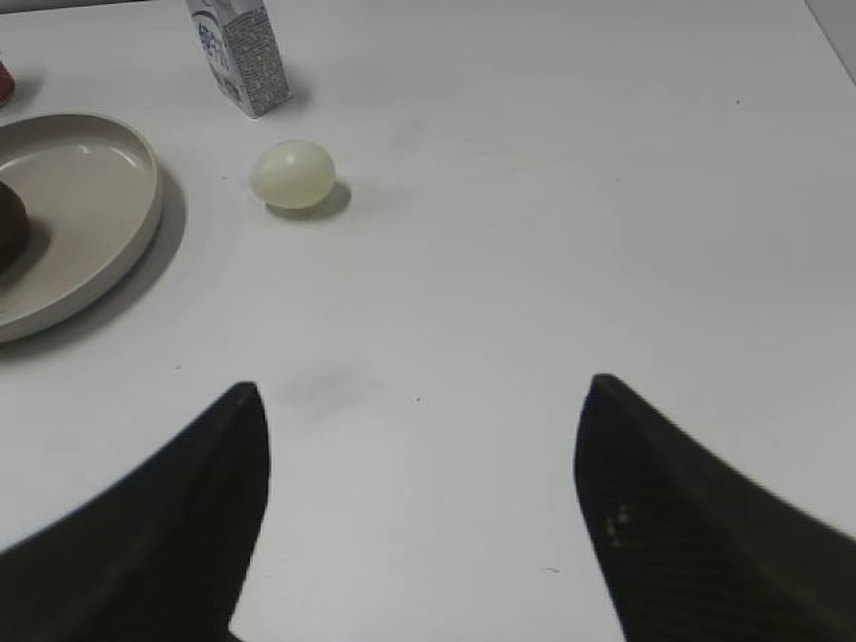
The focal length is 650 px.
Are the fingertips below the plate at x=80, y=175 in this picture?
yes
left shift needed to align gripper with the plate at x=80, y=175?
yes
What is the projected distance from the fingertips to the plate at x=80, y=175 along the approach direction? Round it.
around 35 centimetres
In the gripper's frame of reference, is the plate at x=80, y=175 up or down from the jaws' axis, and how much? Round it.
down 4 centimetres
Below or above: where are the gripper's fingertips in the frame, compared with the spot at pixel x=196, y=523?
above
